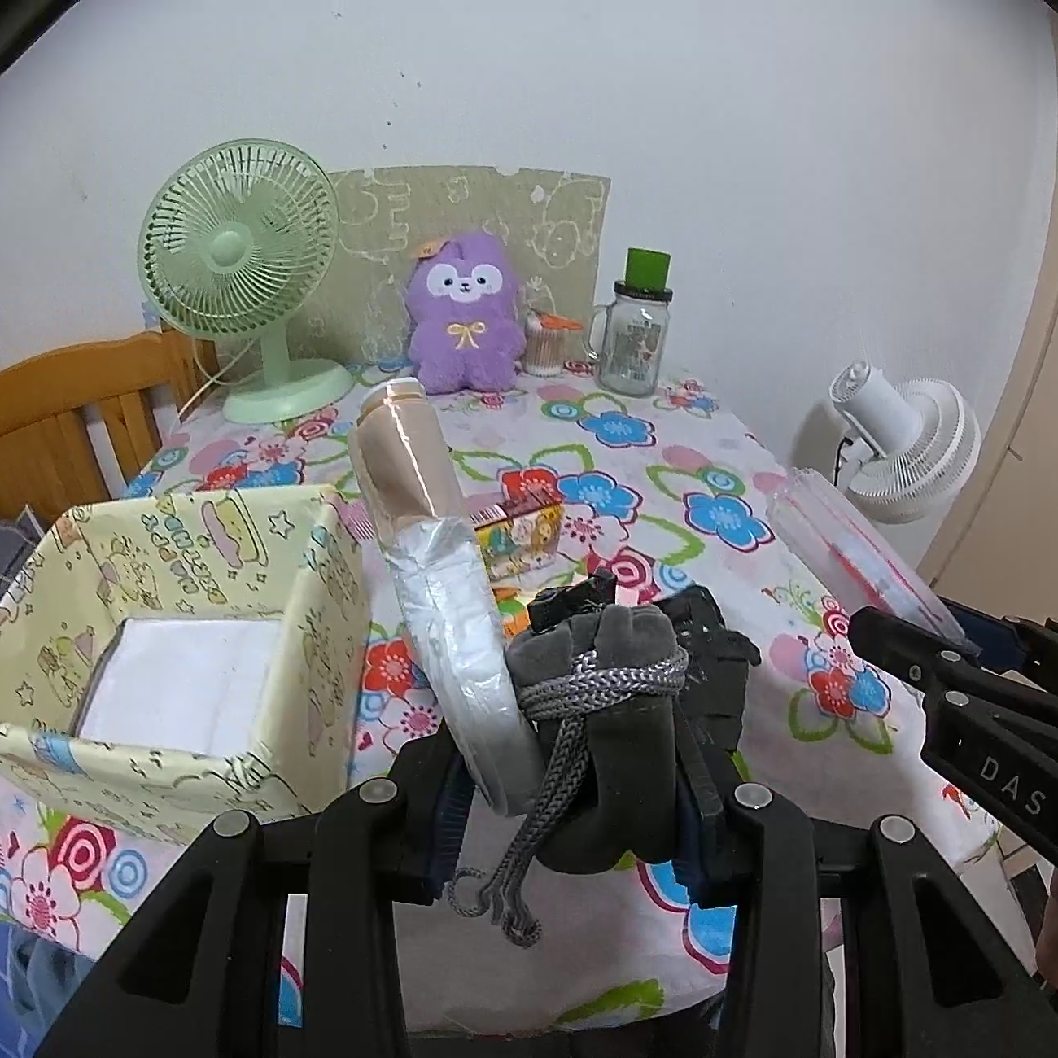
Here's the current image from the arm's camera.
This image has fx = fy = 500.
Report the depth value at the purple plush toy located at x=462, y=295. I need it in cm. 51.7 cm, roughly.
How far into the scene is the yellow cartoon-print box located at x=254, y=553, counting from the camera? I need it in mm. Approximately 231 mm.
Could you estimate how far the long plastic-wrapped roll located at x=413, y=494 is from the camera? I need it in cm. The long plastic-wrapped roll located at x=413, y=494 sits about 9.5 cm away.
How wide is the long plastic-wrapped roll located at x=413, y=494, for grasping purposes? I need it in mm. Something like 18 mm.
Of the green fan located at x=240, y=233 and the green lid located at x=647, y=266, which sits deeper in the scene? I'd go with the green lid.
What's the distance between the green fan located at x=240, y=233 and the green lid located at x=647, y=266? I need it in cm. They're about 44.1 cm apart.
